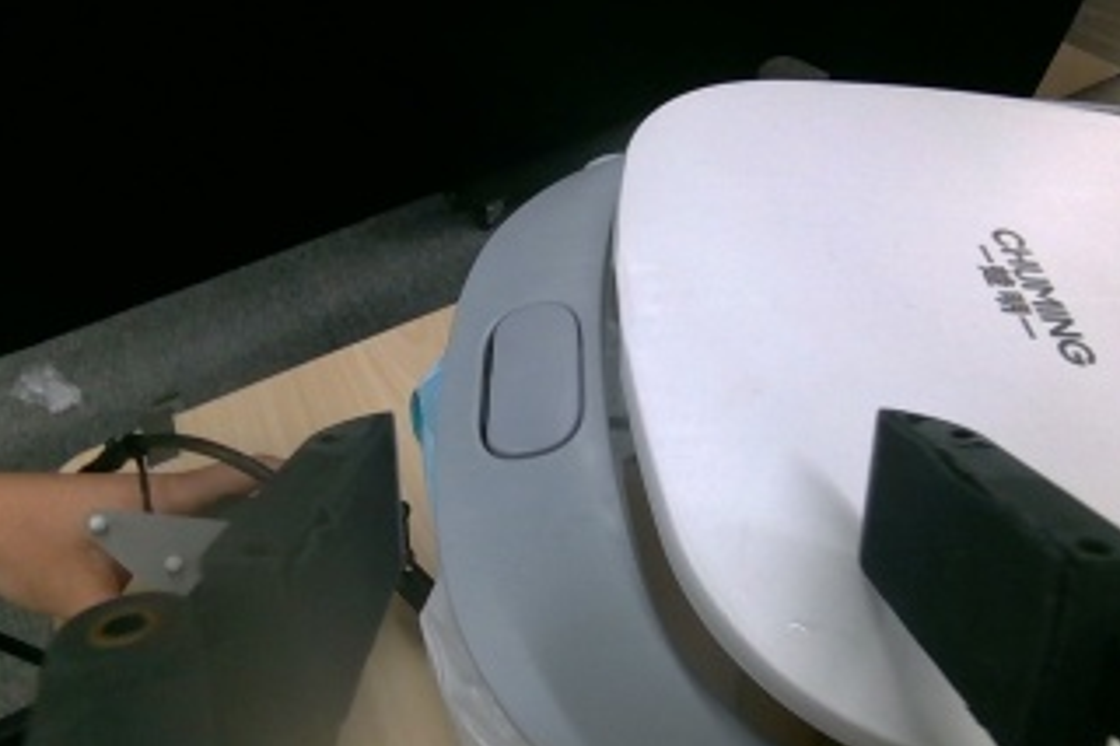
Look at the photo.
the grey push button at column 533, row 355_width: 2.0 cm
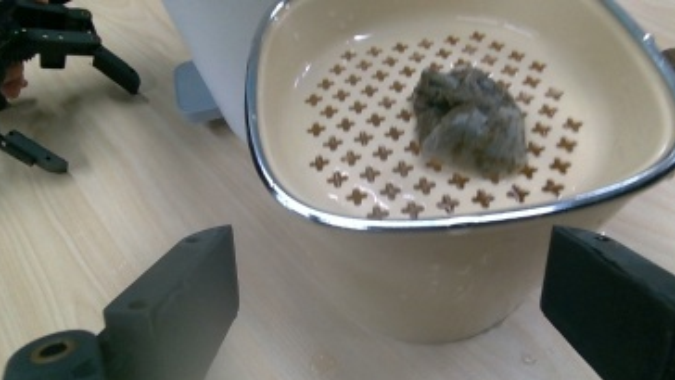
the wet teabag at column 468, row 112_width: 3.8 cm
